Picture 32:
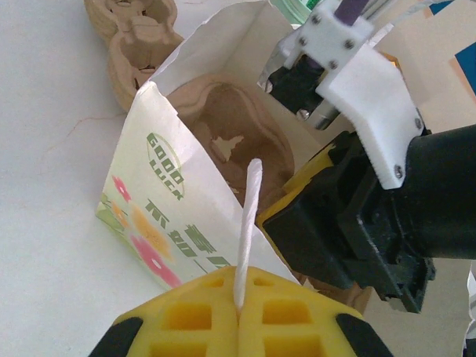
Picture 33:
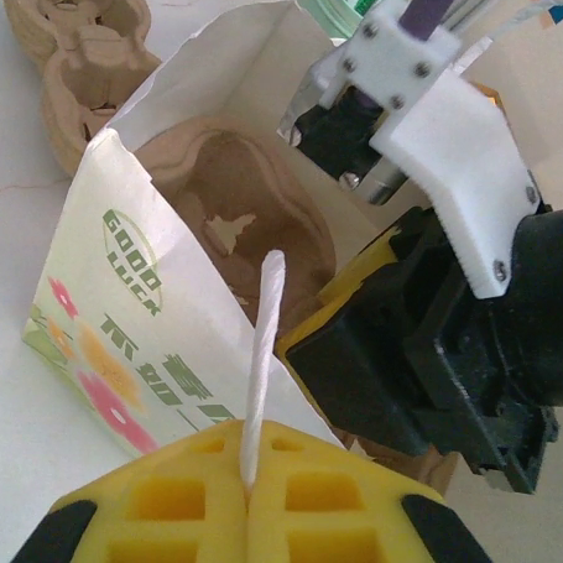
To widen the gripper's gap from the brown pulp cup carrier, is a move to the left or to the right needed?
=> right
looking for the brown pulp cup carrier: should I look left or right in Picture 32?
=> left
